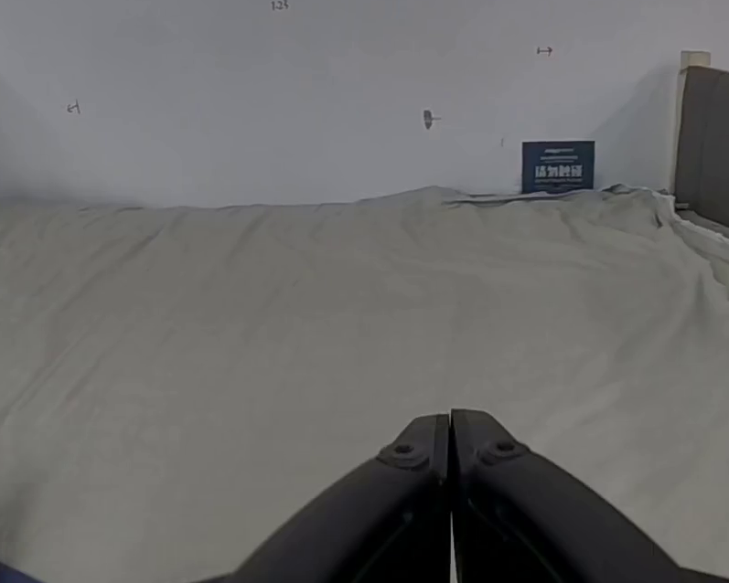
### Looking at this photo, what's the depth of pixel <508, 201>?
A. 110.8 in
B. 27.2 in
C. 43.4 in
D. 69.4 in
C

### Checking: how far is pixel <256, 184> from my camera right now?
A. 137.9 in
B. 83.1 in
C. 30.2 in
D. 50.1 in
D

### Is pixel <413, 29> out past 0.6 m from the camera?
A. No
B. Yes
B

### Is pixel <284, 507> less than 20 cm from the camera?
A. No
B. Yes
A

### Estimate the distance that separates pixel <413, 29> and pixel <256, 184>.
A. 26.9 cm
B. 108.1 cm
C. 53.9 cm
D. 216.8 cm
C

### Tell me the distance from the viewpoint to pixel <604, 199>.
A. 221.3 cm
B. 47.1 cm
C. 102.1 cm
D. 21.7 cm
C

